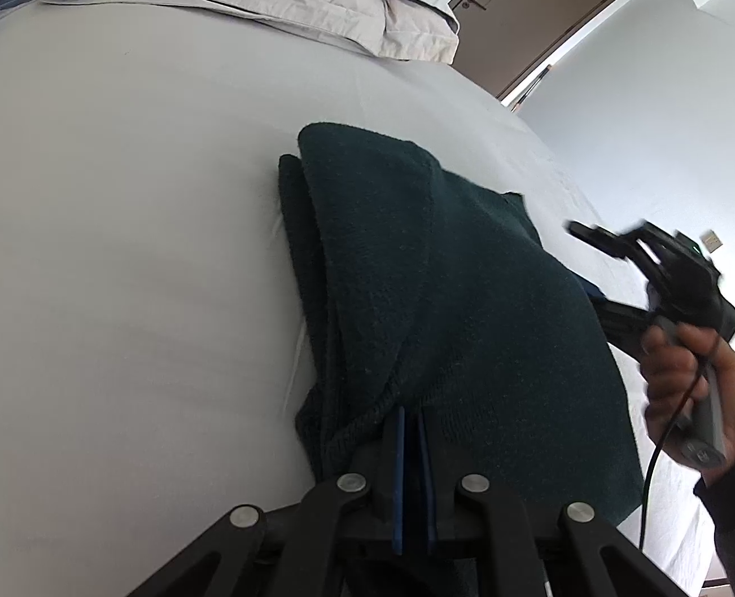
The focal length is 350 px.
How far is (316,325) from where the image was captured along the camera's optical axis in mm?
136

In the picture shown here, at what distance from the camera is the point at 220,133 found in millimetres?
180

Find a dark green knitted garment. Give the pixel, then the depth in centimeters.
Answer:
[457,302], 14.3 centimeters

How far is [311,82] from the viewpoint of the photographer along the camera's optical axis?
0.962ft

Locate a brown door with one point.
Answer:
(542, 9)

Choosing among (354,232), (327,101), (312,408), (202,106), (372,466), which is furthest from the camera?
(327,101)

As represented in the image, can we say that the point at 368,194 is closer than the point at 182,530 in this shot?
No

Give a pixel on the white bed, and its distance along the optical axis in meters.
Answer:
(118, 273), 0.105 meters

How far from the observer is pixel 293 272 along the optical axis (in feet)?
0.494

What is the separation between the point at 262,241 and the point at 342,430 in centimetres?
9.1

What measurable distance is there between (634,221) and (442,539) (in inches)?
75.94

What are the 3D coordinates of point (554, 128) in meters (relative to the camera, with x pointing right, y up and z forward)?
(1.279, 1.242, 1.994)

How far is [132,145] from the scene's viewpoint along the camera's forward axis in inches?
5.52

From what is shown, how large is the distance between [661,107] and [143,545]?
2.408m

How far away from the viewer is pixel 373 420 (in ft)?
0.346

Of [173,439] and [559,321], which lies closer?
[173,439]

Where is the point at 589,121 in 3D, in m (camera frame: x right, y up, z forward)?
(1.404, 1.205, 1.713)

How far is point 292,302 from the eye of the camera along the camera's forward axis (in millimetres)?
141

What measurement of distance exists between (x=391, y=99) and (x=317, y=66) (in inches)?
3.99

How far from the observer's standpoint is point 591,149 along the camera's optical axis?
1.679 meters
